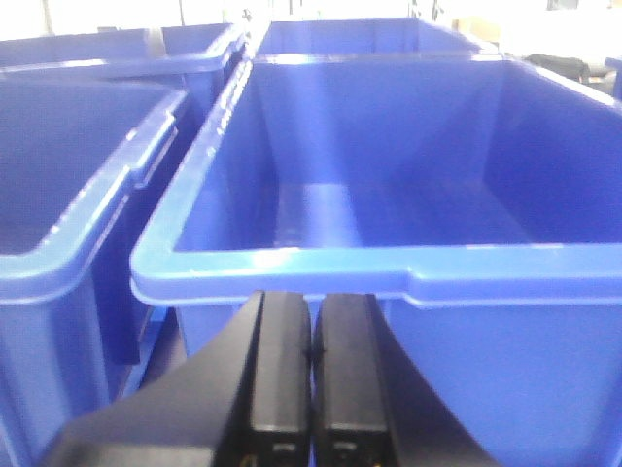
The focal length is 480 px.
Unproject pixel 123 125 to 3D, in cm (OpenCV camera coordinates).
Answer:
(-19.1, -9.3, 52.0)

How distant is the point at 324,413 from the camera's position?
0.074m

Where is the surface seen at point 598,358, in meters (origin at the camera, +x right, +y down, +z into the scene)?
(0.143, 0.070, 0.231)

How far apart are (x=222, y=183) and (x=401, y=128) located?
36.7 centimetres

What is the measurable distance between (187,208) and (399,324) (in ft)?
0.398

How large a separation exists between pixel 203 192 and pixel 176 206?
0.109ft

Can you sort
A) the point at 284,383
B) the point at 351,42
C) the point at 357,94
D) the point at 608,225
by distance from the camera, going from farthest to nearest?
the point at 351,42 → the point at 357,94 → the point at 608,225 → the point at 284,383

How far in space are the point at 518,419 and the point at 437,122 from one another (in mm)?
452

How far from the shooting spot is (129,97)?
51.1cm

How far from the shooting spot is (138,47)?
79.2 cm

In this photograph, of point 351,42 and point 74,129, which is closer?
point 74,129

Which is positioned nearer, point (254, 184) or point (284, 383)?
point (284, 383)

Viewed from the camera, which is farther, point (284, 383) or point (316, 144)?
point (316, 144)

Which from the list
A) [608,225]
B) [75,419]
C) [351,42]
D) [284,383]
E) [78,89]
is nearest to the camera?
[75,419]

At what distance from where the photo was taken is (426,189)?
26.01 inches

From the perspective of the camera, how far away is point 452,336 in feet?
0.716

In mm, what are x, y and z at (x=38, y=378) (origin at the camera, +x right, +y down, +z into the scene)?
(-132, 84, 242)

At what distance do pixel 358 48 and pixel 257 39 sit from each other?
0.297 m

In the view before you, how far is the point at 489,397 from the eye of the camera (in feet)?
0.797

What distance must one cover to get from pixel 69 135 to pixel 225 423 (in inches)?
20.98

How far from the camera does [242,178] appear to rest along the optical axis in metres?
0.440

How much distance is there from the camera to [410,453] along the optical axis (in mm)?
63

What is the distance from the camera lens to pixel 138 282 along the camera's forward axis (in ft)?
0.664
